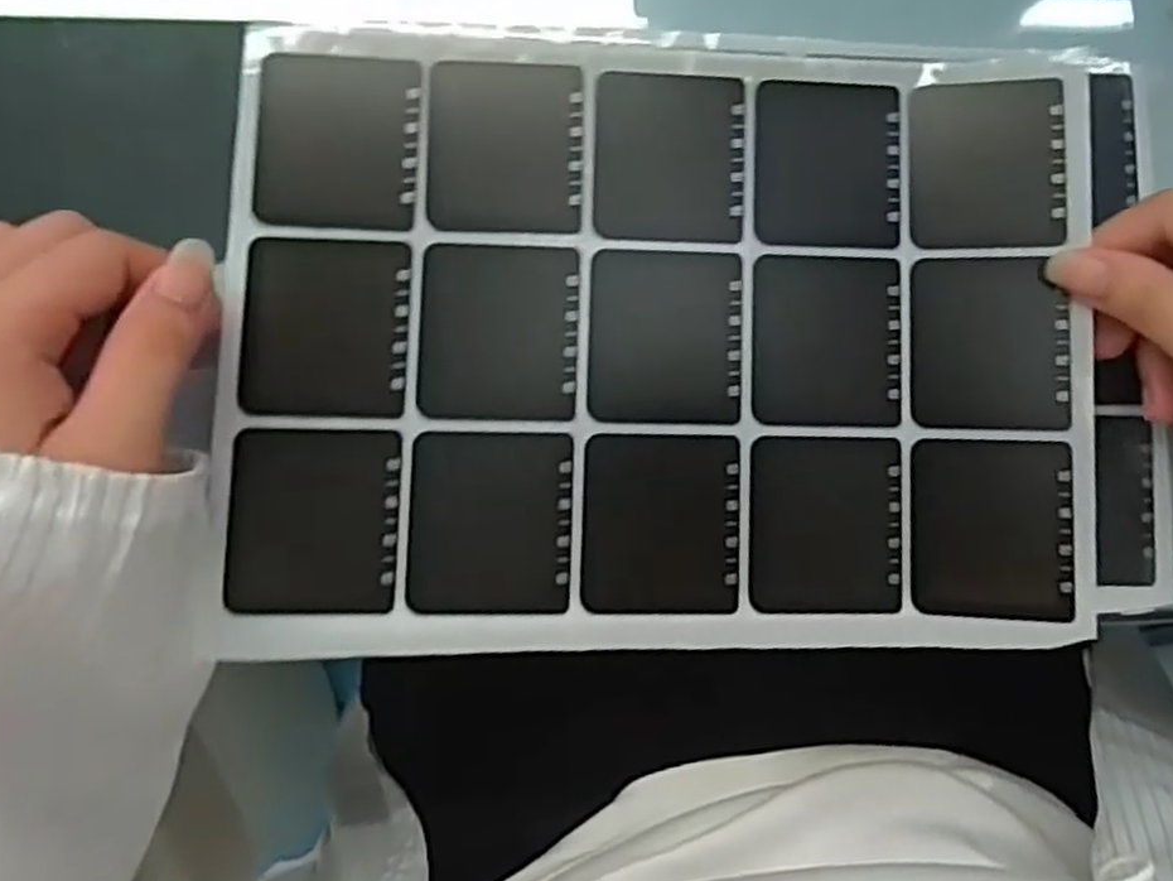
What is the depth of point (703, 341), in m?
0.276
